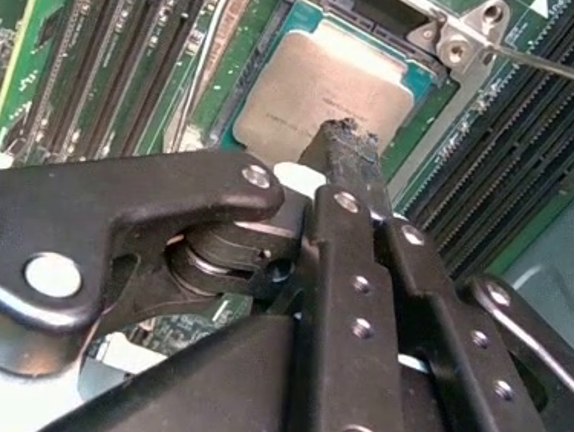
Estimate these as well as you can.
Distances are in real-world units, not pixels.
* **distance from the spot at pixel (467, 187) to the spot at pixel (487, 250):** 29 millimetres
* **distance to the spot at pixel (386, 144) minus distance to the spot at pixel (322, 244):** 80 millimetres
* **distance the spot at pixel (2, 428) to the spot at pixel (322, 244):** 54 millimetres
* **distance between the spot at pixel (228, 80) and the spot at pixel (386, 144):** 51 millimetres
* **the spot at pixel (487, 250) camera depth:** 211 millimetres
* **the spot at pixel (418, 342) depth estimate:** 100 millimetres
* **the spot at pixel (228, 80) depth estimate:** 179 millimetres
